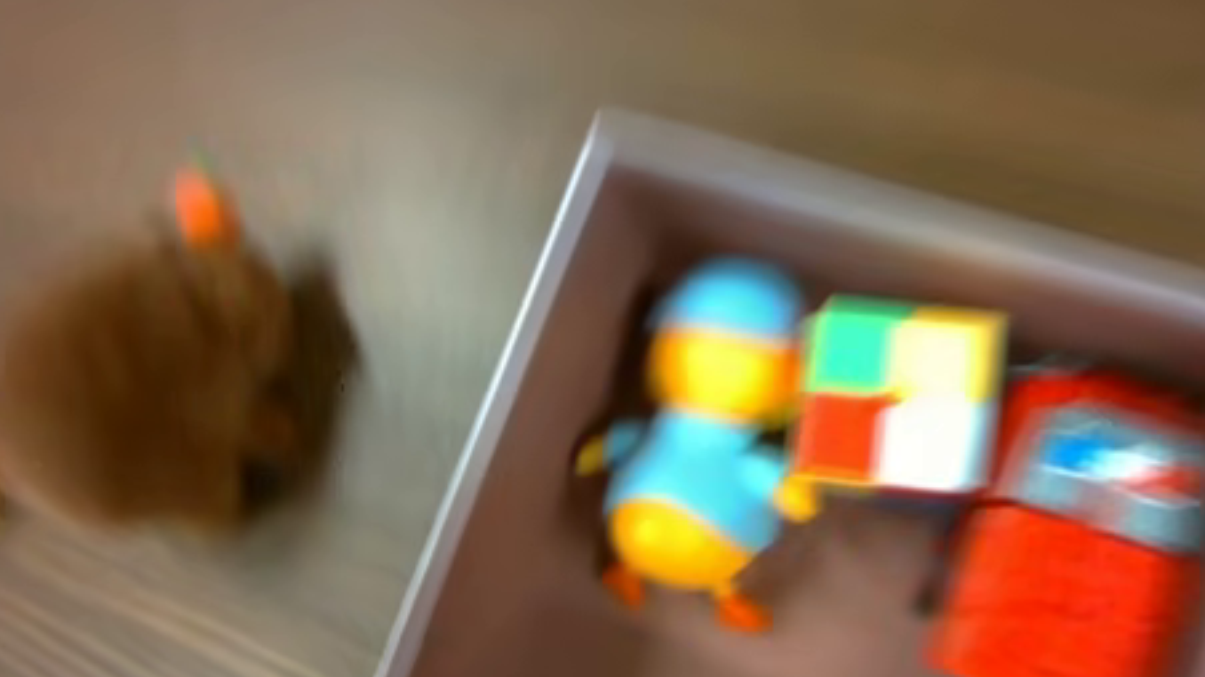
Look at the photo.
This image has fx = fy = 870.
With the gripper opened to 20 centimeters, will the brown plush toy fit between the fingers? yes
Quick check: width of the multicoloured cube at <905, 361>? 5.3 centimeters
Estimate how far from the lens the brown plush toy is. 27.8 centimeters
